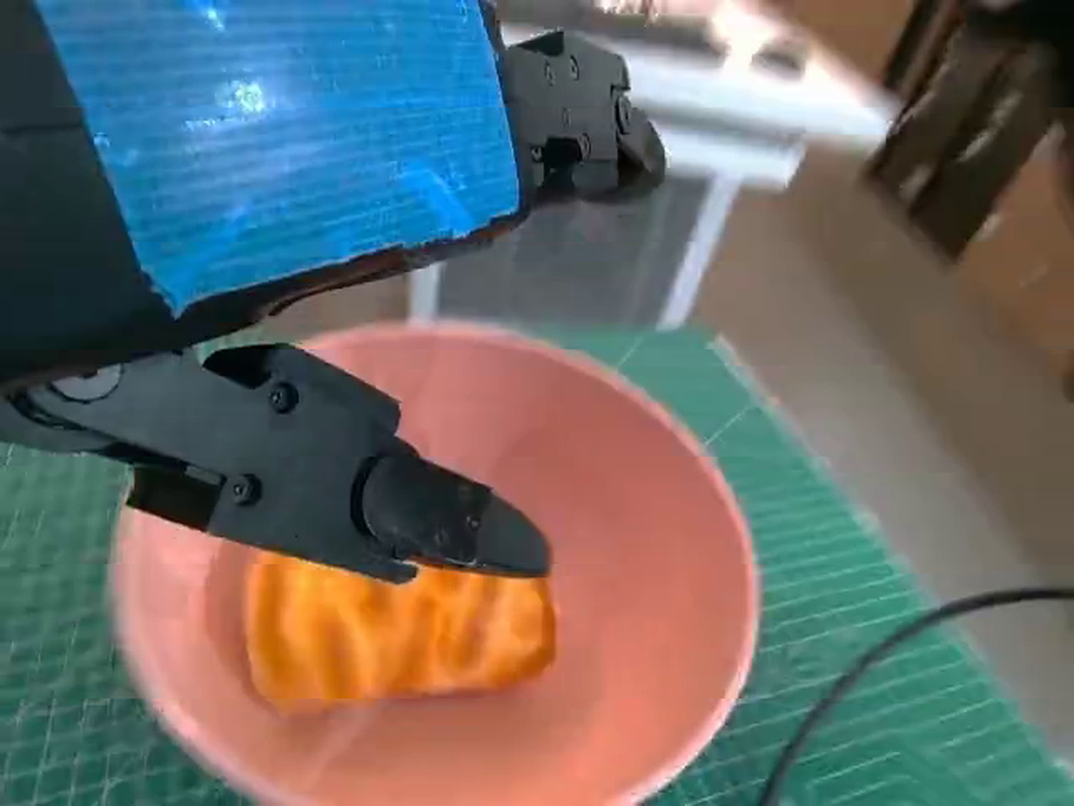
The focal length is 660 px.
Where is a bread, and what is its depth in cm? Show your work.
Pixel: (398, 632)
Opposite edges: (244, 630), (554, 655)
Size in pixels = sqrt((554 - 244)**2 + (655 - 630)**2) = 311 px
True size ~ 10.1 cm
Depth = focal length * true size / size in pixels = 660 * 10.1 / 311 = 21.4 cm
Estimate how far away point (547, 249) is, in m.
1.26
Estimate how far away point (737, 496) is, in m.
0.38
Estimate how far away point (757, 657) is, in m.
0.30
